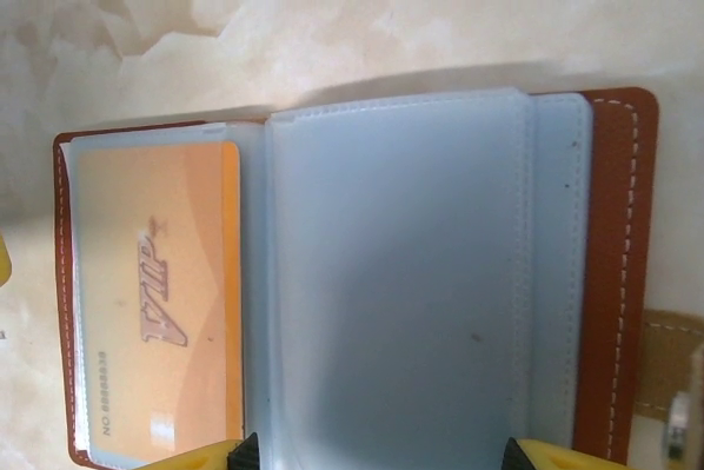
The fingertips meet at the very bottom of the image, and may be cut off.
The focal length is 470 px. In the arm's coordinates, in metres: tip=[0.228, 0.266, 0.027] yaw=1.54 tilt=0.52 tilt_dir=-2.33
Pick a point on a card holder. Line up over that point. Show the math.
Card holder: pixel (618, 236)
Spot straight below the gripper: (395, 444)
Offset right in the image ≈ 0.043 m
Offset up in the image ≈ 0.046 m
Image right, in the arm's axes = (cos(yaw), sin(yaw)) = (cos(1.54), sin(1.54)) = (0.031, 1.000)
Image up, in the arm's axes = (-sin(yaw), cos(yaw)) = (-1.000, 0.031)
Move = offset right × image right + offset up × image up = 0.043 × (0.031, 1.000) + 0.046 × (-1.000, 0.031) = (-0.045, 0.044) m
Goal = tip + move = (0.228, 0.266) + (-0.045, 0.044) = (0.183, 0.310) m
Length of the move = √((-0.045)² + 0.044²) = 0.063 m
Lined up to begin with (within 0.02 m)? 0.063 ≥ 0.02, so no
